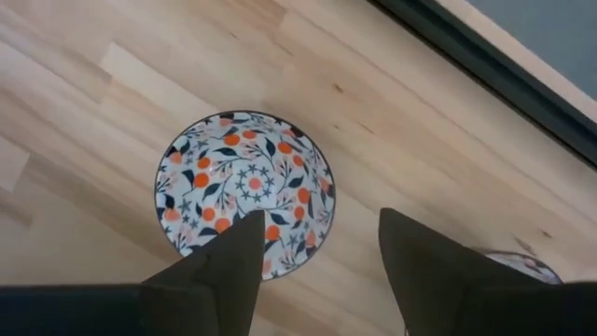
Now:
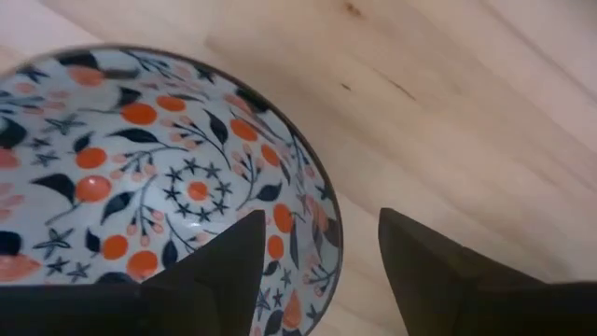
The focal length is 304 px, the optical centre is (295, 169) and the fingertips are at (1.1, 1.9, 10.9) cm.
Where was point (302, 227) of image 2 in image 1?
[316, 196]
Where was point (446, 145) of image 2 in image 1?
[394, 158]
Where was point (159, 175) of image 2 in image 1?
[234, 174]
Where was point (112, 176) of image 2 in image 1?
[210, 174]
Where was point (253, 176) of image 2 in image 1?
[287, 174]
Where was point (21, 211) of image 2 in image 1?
[175, 187]
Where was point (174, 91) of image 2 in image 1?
[255, 128]
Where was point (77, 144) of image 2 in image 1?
[201, 154]
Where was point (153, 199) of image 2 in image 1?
[229, 188]
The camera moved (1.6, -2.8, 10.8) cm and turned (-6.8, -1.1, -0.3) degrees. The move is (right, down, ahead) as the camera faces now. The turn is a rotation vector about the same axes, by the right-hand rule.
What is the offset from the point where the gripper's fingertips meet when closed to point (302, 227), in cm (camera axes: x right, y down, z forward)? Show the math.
In image 1: (316, 196)
Lens distortion: small
Corrected for the turn = (316, 196) rotated by (6.8, 1.1, 0.3) degrees = (322, 160)
Disparity in y = 160 - 227 = -67 px
Pixels from centre = 160 - 169 = -9 px
Depth = (focal length · move down - pixels from centre · move ahead) / disparity = (304 · (-2.8) - (-9) · 10.8) / (-67) = (-851.2 - (-97.2)) / (-67) = -754 / (-67) = 11.3 cm
Right of the camera = (x - centre x) · depth / focal length = (302 - 295) · 11.3 / 304 = 0.3 cm
Down from the camera = (y - centre y) · depth / focal length = (227 - 169) · 11.3 / 304 = 2.2 cm
From the fingertips = (right, down, depth) - fingertips = (0.3, 2.2, 11.3) - (1.1, 1.9, 10.9) = (-0.8, 0.3, 0.4) cm
If I closed now, would that point be between the fingertips? yes
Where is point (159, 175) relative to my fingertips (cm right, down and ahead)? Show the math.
In image 1: (234, 174)
Lens distortion: small
Corrected for the turn = (234, 174) rotated by (6.8, 1.1, 0.3) degrees = (240, 138)
Disparity in x = 240 - 159 = 81 px
Pixels from centre = 240 - 295 = -55 px
Depth = (focal length · move right - pixels from centre · move ahead) / disparity = (304 · 1.6 - (-55) · 10.8) / 81 = (486.4 - (-594)) / 81 = 1080.4 / 81 = 13.3 cm
Right of the camera = (x - centre x) · depth / focal length = (159 - 295) · 13.3 / 304 = -6.0 cm
Down from the camera = (y - centre y) · depth / focal length = (175 - 169) · 13.3 / 304 = 0.3 cm
From the fingertips = (right, down, depth) - fingertips = (-6.0, 0.3, 13.3) - (1.1, 1.9, 10.9) = (-7.1, -1.6, 2.4) cm
If I closed now, would that point be between the fingertips? no
